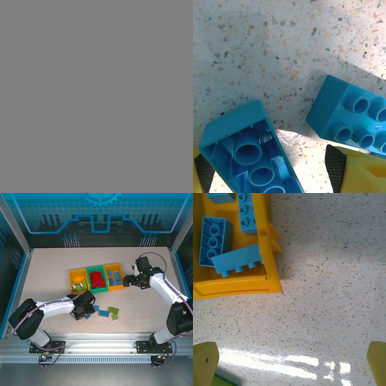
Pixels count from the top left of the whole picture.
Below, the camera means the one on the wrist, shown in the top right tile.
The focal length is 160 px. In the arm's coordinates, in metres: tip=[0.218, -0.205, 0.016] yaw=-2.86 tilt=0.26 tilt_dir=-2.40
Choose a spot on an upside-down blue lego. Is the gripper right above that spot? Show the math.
Upside-down blue lego: pixel (251, 157)
Going straight down, the gripper lands at: (270, 153)
Error right in the picture ≈ -0.012 m
Error up in the picture ≈ 0.011 m, ignoring height (the point only appears below the landing spot because of the viewpoint)
Picture right, in the arm's axes = (cos(yaw), sin(yaw)) = (cos(-2.86), sin(-2.86)) = (-0.961, -0.278)
Picture up, in the arm's axes = (-sin(yaw), cos(yaw)) = (0.278, -0.961)
Move = error right · picture right + error up · picture up = -0.012 · (-0.961, -0.278) + 0.011 · (0.278, -0.961) = (0.015, -0.007) m
New position = tip + move = (0.218, -0.205) + (0.015, -0.007) = (0.233, -0.212) m
Length of the move = √(0.015² + (-0.007)²) = 0.017 m
Lined up (within 0.02 m)? 0.017 < 0.02, so yes
